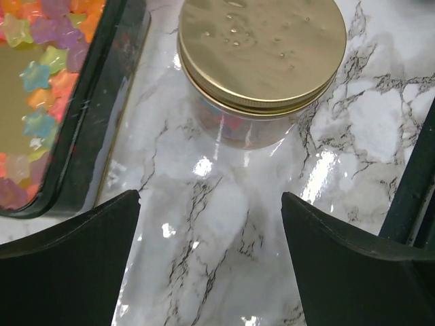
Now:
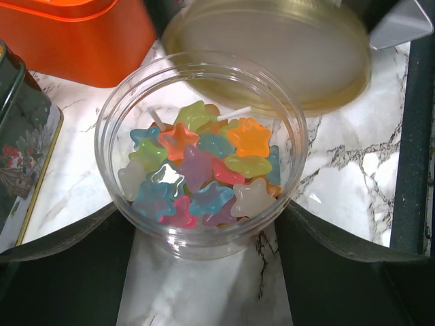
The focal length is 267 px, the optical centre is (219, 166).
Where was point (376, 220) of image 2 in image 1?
[404, 137]
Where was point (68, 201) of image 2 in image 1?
[157, 88]
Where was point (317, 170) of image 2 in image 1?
[362, 92]
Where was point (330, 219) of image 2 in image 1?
[365, 131]
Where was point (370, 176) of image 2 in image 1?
[407, 103]
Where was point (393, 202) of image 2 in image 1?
[421, 126]
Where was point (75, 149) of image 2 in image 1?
[162, 48]
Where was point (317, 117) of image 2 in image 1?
[371, 47]
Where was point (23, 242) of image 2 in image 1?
[124, 113]
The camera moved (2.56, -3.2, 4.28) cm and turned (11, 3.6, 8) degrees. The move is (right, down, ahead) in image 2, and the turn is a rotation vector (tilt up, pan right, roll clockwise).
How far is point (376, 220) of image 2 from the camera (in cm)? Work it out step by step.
Match in image 1: (404, 137)
Lens distortion: small
Without the rotation = (404, 137) rotated by (-11, -3.6, -8) degrees = (376, 165)
Disparity in y = 165 - 220 = -55 px
Pixels from centre = 165 - 166 = -1 px
Depth = (focal length * move down - pixels from centre * move ahead) / disparity = (267 * (-3.2) - (-1) * 4.28) / (-55) = (-854.4 - (-4.28)) / (-55) = -850.12 / (-55) = 15.5 cm
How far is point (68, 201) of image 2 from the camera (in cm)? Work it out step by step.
Match in image 1: (157, 88)
Lens distortion: small
Without the rotation = (157, 88) rotated by (-11, -3.6, -8) degrees = (135, 151)
Disparity in x = 135 - 68 = 67 px
Pixels from centre = 135 - 219 = -84 px
Depth = (focal length * move right - pixels from centre * move ahead) / disparity = (267 * 2.56 - (-84) * 4.28) / 67 = (683.52 - (-359.52)) / 67 = 1043.04 / 67 = 15.6 cm
